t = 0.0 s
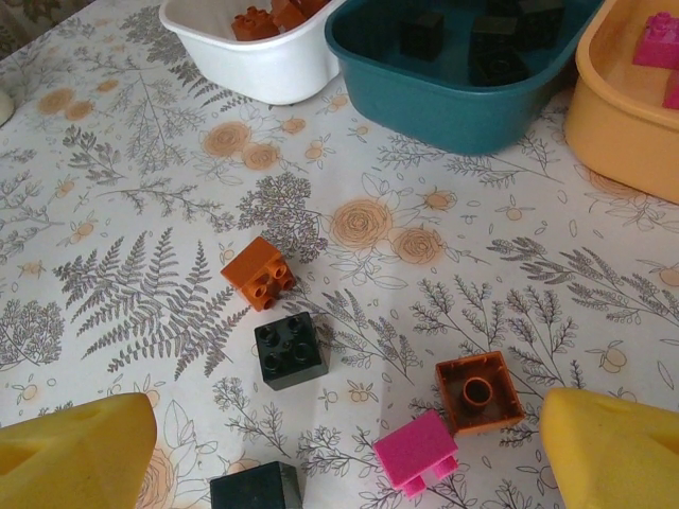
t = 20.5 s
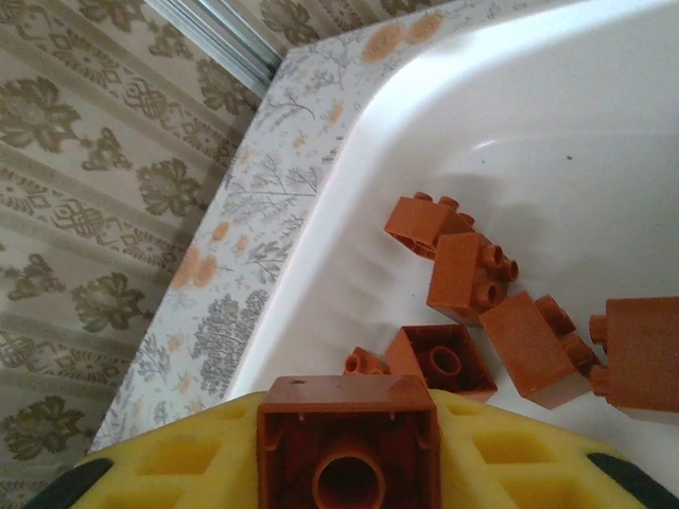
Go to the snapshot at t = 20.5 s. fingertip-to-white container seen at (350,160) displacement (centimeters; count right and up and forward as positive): 0.4, 2.9, 12.7
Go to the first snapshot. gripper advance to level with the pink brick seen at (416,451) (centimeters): 5.2
